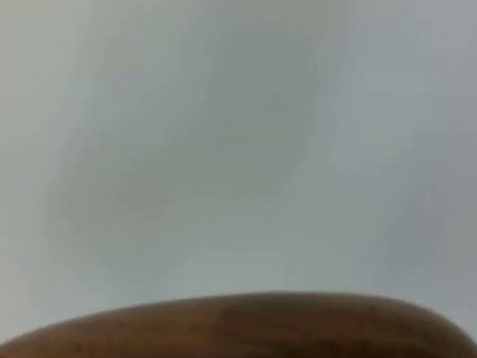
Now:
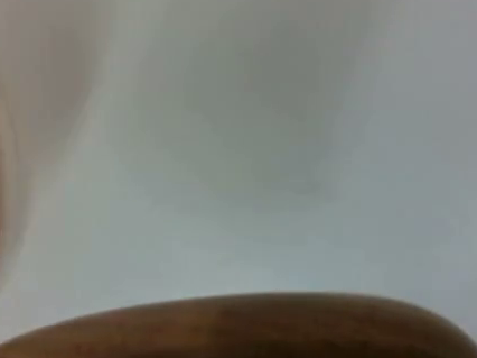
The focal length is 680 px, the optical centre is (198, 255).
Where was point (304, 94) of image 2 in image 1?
[89, 212]
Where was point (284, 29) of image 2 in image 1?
[53, 145]
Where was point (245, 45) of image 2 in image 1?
[12, 169]
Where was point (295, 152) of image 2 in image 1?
[92, 277]
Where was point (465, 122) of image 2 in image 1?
[272, 212]
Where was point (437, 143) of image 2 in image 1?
[247, 239]
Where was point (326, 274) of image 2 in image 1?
out of view
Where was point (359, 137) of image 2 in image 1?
[162, 248]
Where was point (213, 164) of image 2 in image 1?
[0, 309]
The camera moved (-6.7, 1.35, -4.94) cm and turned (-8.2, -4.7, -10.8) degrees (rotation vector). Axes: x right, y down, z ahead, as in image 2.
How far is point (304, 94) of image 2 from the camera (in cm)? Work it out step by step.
In image 1: (89, 212)
Lens distortion: small
Corrected for the turn = (89, 212) rotated by (8.2, 4.7, 10.8) degrees = (163, 99)
Parallax in x = 163 - 304 = -141 px
Pixels from centre = 163 - 198 = -35 px
Depth = (focal length × move right - pixels from centre × move ahead) / parallax = (680 × (-6.7) - (-35) × (-4.94)) / (-141) = (-4556 - 172.9) / (-141) = -4728.9 / (-141) = 33.5 cm
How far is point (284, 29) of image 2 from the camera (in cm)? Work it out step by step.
In image 1: (53, 145)
Lens distortion: small
Corrected for the turn = (53, 145) rotated by (8.2, 4.7, 10.8) degrees = (139, 24)
Parallax in x = 139 - 284 = -145 px
Pixels from centre = 139 - 198 = -59 px
Depth = (focal length × move right - pixels from centre × move ahead) / parallax = (680 × (-6.7) - (-59) × (-4.94)) / (-145) = (-4556 - 291.46) / (-145) = -4847.46 / (-145) = 33.4 cm
